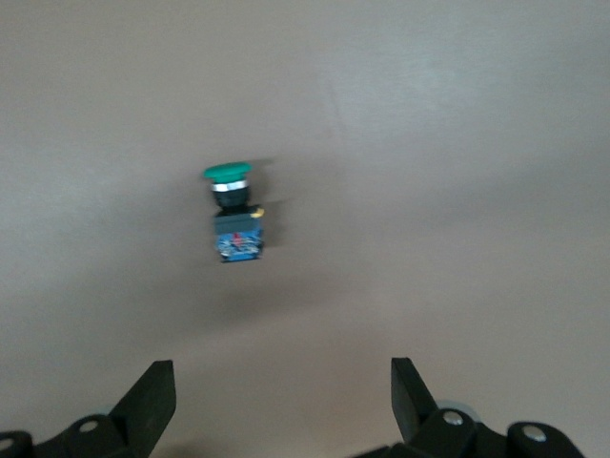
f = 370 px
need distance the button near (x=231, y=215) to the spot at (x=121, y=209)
106 millimeters
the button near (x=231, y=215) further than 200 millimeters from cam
yes
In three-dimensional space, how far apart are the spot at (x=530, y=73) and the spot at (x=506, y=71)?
20 millimeters
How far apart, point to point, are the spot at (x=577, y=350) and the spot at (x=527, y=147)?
206 millimeters
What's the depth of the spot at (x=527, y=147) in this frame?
308 millimeters
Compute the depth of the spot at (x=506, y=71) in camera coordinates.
294 millimeters
